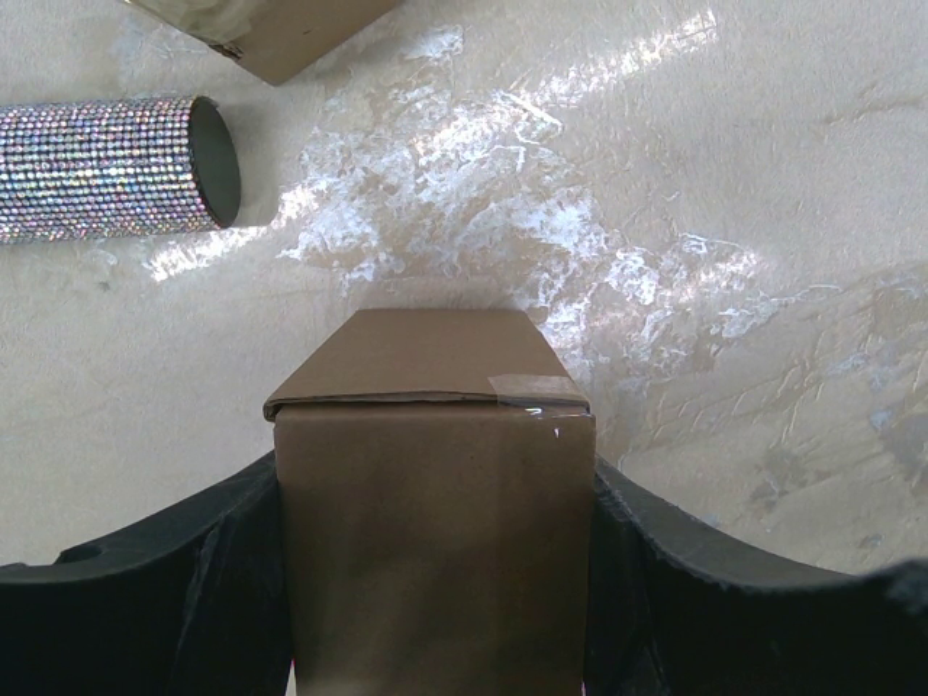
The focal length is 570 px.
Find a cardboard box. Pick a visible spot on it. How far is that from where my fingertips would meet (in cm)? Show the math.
Where the fingertips would meet: at (442, 446), depth ~ 14.8 cm
Cardboard box: at (437, 431), depth ~ 10.3 cm
Ahead = object depth - fingertip depth = 10.3 - 14.8 = -4.5 cm
Right of the fingertips ~ 0.2 cm
Down from the fingertips ~ -1.0 cm
Total distance = sqrt(ahead**2 + right**2 + down**2) = sqrt((-4.5)**2 + 0.2**2 + (-1.0)**2) = 4.6 cm
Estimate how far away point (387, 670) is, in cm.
11.1
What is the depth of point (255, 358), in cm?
20.5
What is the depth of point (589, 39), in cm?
18.1
